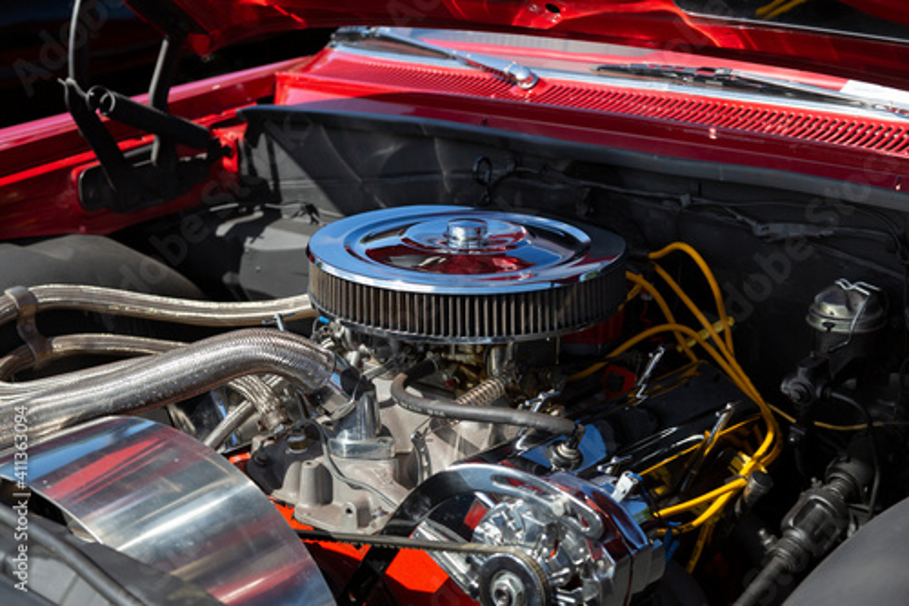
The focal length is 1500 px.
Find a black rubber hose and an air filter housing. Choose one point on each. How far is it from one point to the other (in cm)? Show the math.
Black rubber hose: pixel (471, 410), depth ≈ 160.4 cm
Air filter housing: pixel (462, 275), depth ≈ 164.5 cm
Difference across the image ≈ 14.5 cm
Depth difference = 164.5 - 160.4 = 4.1 cm
Total distance = sqrt(difference across the image^2 + depth difference^2) = sqrt(14.5^2 + 4.1^2) = 15.1 cm
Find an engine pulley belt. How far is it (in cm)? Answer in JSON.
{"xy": [428, 548], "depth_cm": 152.2}
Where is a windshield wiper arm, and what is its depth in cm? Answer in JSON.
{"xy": [460, 57], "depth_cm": 226.4}
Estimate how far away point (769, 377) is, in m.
1.83
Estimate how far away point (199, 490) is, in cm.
149.3
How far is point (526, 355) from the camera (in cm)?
172.2
